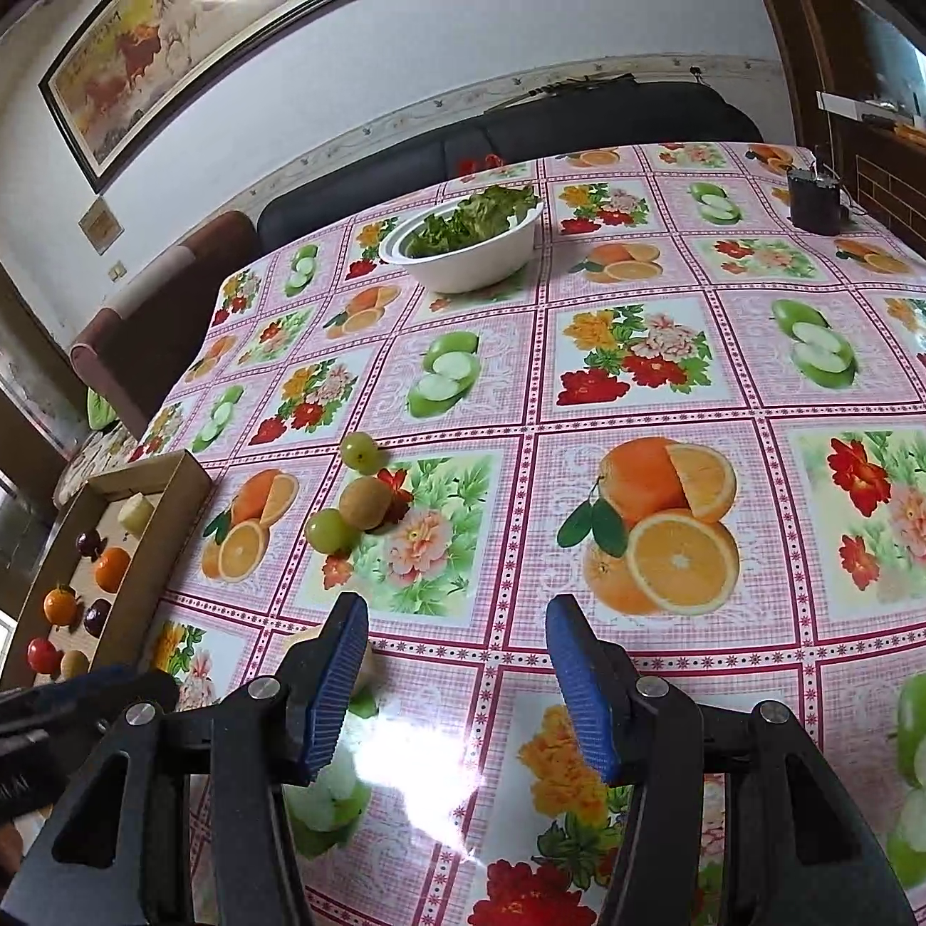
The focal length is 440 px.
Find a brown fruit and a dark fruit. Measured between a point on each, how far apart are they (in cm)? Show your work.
Brown fruit: at (364, 503), depth ≈ 21.5 cm
Dark fruit: at (95, 615), depth ≈ 22.7 cm
Gap in the image plane ≈ 22.8 cm
Depth gap = 22.7 − 21.5 = 1.2 cm
Distance = √(gap in the image plane² + depth gap²) = √(22.8² + 1.2²) = 22.8 cm
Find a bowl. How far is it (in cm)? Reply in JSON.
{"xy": [479, 265], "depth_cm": 30.7}
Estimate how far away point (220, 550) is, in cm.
26.1
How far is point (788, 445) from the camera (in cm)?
16.3
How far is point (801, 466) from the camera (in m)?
0.15
